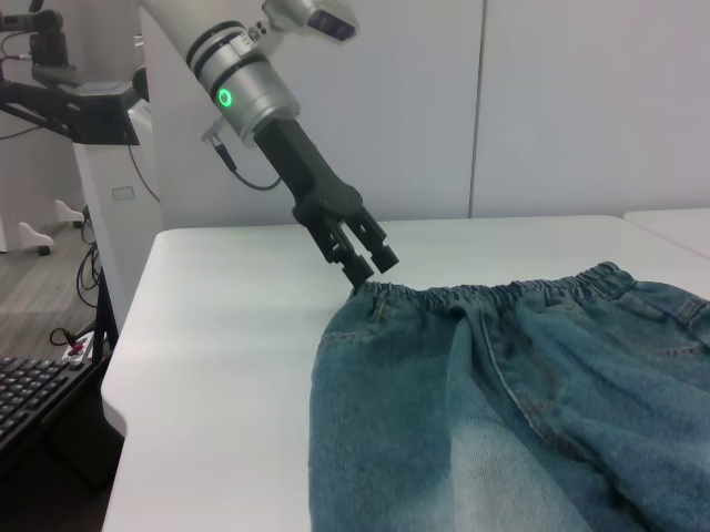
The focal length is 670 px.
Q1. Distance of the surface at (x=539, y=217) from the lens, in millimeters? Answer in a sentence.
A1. The distance between the lens and the surface at (x=539, y=217) is 903 millimeters.

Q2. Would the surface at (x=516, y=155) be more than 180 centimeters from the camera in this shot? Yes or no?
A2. No.

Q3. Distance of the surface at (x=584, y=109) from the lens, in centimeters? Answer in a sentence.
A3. From where the picture was taken, the surface at (x=584, y=109) is about 86.7 centimeters away.

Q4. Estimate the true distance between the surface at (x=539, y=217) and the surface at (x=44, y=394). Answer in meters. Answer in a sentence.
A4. As the crow flies, the surface at (x=539, y=217) to the surface at (x=44, y=394) is 0.659 meters.

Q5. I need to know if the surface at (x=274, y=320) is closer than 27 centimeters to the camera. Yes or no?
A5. No.

